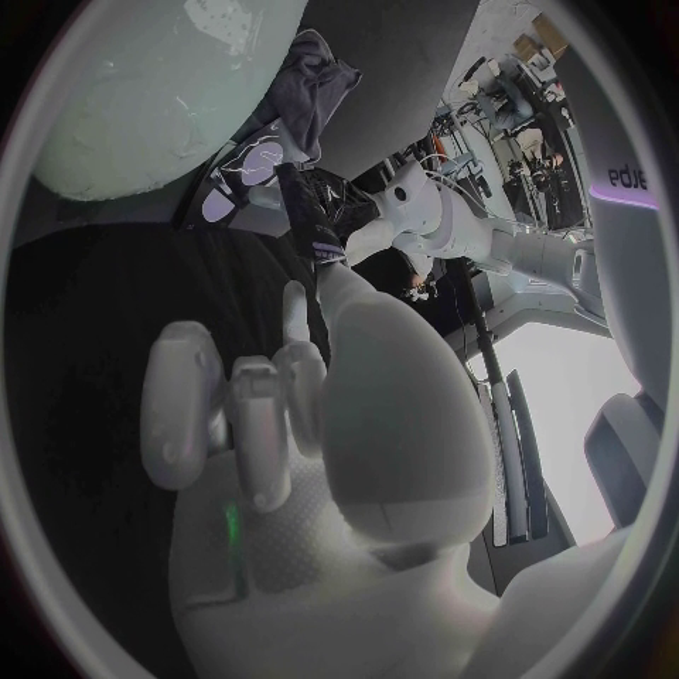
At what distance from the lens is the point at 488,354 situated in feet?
1.522

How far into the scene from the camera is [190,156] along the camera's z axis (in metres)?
0.060

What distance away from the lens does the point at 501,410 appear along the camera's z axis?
37.2 cm

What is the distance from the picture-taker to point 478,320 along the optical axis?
50.9cm

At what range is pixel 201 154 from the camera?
0.215ft
